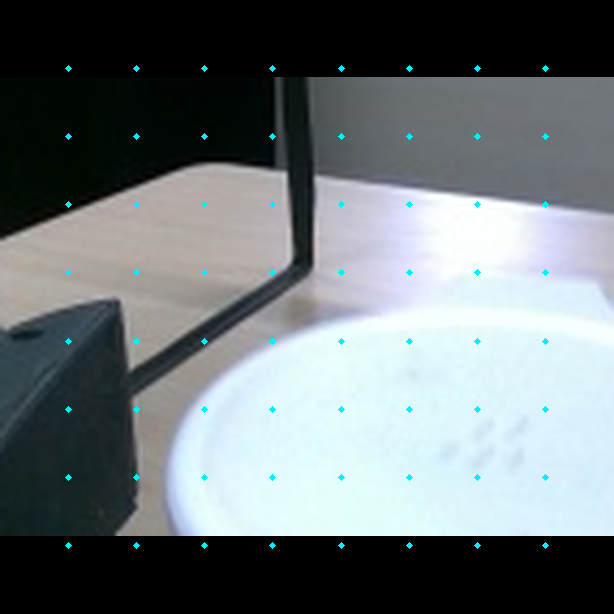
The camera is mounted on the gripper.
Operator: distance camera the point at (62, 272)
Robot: 19.8 in
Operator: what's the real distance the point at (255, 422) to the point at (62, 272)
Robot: 16.8 in
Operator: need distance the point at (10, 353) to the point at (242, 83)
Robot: 56.7 in
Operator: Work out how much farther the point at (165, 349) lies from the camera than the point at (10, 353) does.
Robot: 12.1 in
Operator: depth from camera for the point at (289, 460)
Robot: 3.5 in
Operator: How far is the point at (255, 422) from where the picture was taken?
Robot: 3.7 in
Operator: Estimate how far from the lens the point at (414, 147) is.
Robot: 67.7 in
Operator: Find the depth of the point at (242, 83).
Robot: 58.4 in
